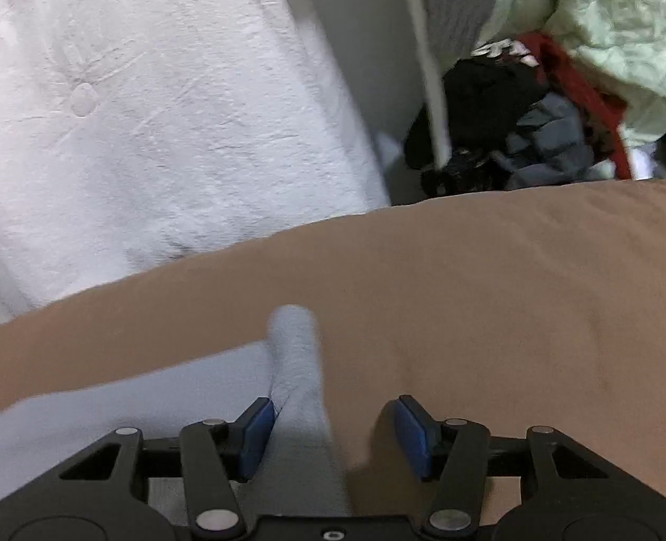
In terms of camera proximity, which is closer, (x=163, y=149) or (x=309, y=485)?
(x=309, y=485)

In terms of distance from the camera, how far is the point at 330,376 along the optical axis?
6.77 inches

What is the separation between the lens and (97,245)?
1.411 ft

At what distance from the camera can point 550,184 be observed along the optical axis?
484 millimetres

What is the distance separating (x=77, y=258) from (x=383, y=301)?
16.35 inches

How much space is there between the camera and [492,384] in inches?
5.81

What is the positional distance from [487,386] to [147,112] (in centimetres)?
42.8

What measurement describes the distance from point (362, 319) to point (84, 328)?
0.718ft

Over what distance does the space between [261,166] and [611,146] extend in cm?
50.9

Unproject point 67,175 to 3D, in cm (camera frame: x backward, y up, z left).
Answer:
(-39.3, 12.7, 32.2)

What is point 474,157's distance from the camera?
0.55 m

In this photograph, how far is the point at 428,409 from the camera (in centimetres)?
14.7

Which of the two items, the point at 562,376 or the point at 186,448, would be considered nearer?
the point at 186,448

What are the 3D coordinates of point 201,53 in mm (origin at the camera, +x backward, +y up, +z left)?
(-368, 242, 141)

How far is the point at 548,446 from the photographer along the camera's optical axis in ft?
0.25

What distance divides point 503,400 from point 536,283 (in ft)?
0.23

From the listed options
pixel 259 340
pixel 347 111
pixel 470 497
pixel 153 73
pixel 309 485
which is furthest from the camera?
pixel 347 111

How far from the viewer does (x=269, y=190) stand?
1.434ft

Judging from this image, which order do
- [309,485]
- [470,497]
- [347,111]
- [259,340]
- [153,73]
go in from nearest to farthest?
[470,497]
[309,485]
[259,340]
[153,73]
[347,111]

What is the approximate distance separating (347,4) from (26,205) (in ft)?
1.69

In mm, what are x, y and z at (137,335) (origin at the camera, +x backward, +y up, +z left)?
(-233, -39, 129)

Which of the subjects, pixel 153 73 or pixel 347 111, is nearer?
pixel 153 73

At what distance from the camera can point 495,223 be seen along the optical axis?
0.22 m
